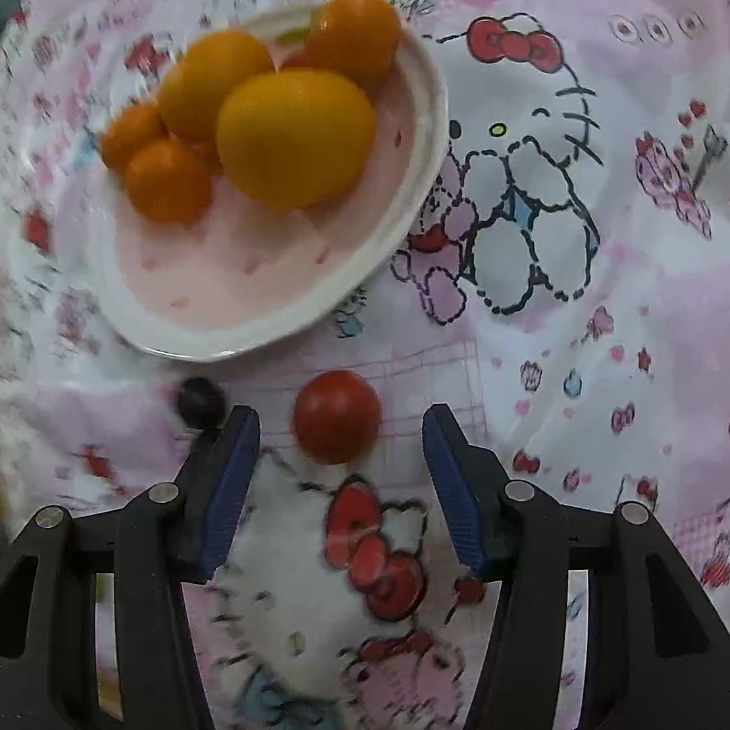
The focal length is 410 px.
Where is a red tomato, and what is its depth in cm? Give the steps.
Location: (339, 407)
Edge pixels: (336, 370), (336, 463)
Span in the image = 463 - 370 = 93 px
Actual span: about 3.2 cm
Distance = focal length * actual span / span in the image = 410 * 3.2 / 93 = 14.1 cm
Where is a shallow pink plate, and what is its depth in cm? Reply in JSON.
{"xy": [218, 288], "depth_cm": 18.0}
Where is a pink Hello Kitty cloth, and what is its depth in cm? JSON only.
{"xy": [635, 280], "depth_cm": 11.1}
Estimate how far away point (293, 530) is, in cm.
14.3
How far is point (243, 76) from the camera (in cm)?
16.0
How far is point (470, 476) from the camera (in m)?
0.082
